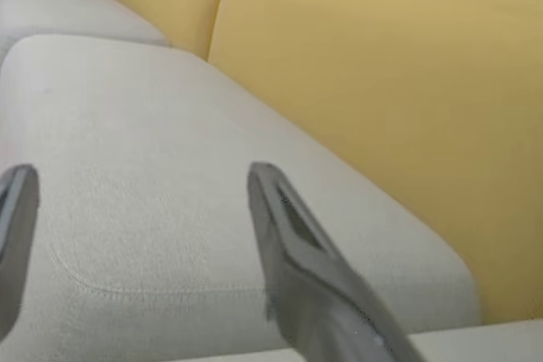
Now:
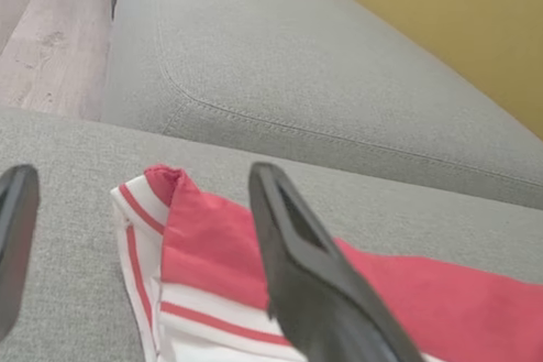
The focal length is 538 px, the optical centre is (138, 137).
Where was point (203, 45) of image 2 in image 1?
[87, 207]
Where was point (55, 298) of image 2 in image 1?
out of view
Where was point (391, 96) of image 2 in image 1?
hidden
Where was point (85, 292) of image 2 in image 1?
out of view
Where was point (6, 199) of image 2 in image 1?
on the gripper
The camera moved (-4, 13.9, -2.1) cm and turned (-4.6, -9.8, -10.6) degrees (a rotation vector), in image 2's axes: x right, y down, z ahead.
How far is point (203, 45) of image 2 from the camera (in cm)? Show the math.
Match in image 1: (87, 207)
Lens distortion: small
Corrected for the turn = (87, 207) rotated by (4.6, 9.8, 10.6) degrees = (171, 161)
Disparity in y = 161 − 45 = 116 px
Pixels from centre = 161 − 137 = 24 px
Depth = (focal length × move down − pixels from centre × move ahead) ÷ disparity = (538 × 13.9 − 24 × (-2.1)) ÷ 116 = (7478.2 − (-50.4)) ÷ 116 = 7528.6 ÷ 116 = 64.9 cm
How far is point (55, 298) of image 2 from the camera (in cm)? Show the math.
Match in image 1: out of view, so can't triangulate
Estimated depth ≈ 20.6 cm
